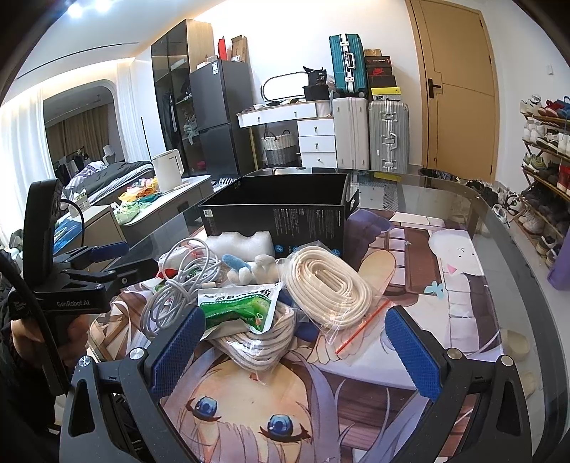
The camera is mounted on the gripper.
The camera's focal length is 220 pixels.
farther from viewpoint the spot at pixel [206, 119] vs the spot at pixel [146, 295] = The spot at pixel [206, 119]
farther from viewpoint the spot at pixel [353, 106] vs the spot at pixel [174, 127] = The spot at pixel [174, 127]
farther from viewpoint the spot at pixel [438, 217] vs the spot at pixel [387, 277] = The spot at pixel [438, 217]
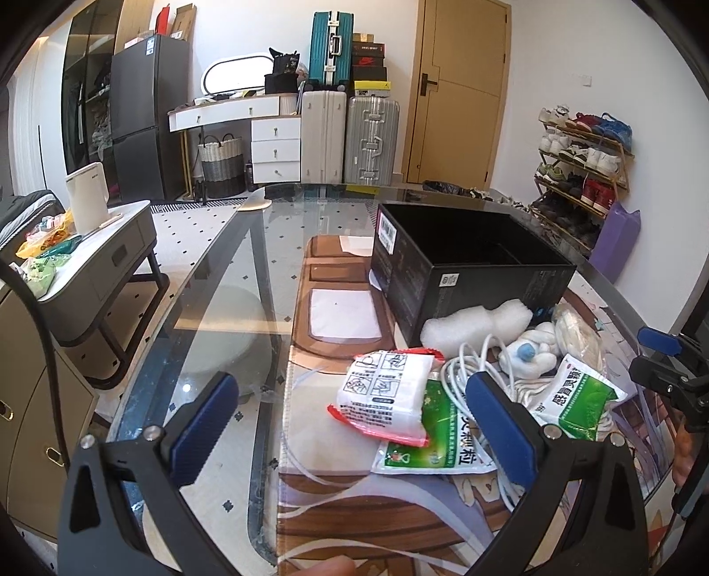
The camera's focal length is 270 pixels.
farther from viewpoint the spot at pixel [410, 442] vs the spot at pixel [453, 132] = The spot at pixel [453, 132]
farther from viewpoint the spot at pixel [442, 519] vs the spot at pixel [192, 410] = The spot at pixel [442, 519]
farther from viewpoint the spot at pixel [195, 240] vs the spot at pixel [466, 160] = The spot at pixel [466, 160]
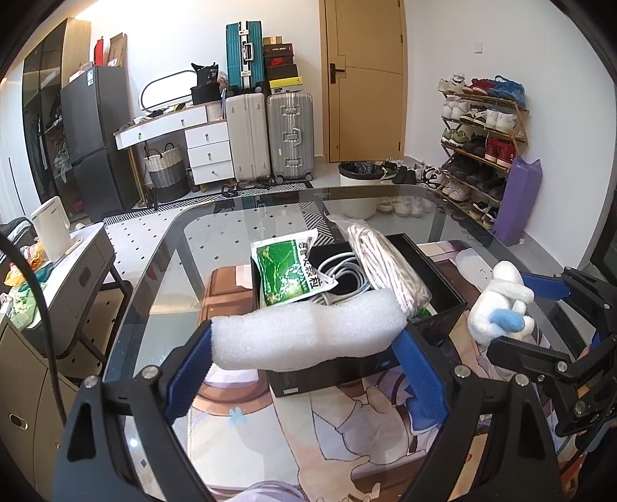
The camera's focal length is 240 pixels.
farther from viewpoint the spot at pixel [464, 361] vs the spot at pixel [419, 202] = The spot at pixel [419, 202]
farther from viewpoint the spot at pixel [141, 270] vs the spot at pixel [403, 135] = The spot at pixel [403, 135]
